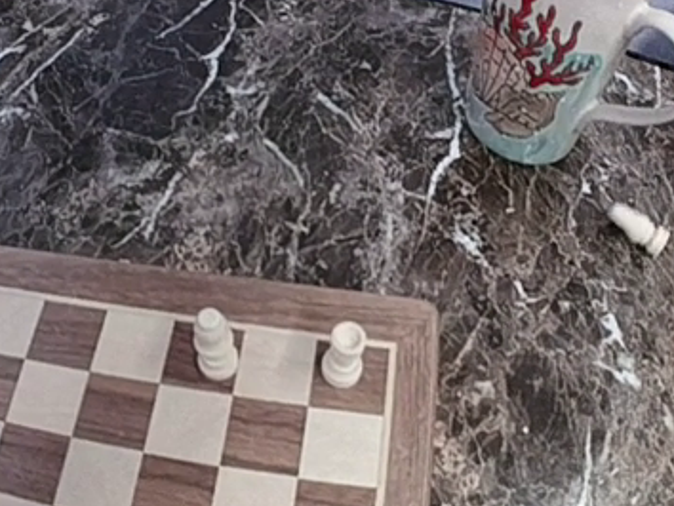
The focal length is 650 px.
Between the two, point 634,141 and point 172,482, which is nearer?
point 172,482

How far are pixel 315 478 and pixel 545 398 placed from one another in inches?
4.87

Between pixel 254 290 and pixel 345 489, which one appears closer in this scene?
pixel 345 489

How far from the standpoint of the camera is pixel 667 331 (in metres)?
0.326

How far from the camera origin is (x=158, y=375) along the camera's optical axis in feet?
0.847

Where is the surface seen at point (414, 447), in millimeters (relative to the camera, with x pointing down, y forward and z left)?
(77, 252, -32)

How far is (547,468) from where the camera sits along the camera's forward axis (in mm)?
279

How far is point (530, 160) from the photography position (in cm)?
38.3

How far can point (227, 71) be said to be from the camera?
1.363ft

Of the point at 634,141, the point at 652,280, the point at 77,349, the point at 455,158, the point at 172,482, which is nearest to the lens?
the point at 172,482

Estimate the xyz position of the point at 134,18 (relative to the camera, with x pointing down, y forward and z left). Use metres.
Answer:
(-0.175, 0.445, 0.146)

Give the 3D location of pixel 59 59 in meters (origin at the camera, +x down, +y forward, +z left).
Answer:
(-0.136, 0.414, 0.191)

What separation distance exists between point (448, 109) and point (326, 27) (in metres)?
0.112

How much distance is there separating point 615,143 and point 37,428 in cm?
37.9

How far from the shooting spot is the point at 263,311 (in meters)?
0.279

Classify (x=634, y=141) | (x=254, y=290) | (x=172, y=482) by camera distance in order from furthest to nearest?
(x=634, y=141)
(x=254, y=290)
(x=172, y=482)

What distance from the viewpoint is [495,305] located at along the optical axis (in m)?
0.327

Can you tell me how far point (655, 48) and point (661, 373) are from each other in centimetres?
35.2

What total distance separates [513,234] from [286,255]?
0.413 feet

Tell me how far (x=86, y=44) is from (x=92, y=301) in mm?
238

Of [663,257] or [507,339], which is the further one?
[663,257]

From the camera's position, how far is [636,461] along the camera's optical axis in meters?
0.283

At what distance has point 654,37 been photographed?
0.527 metres
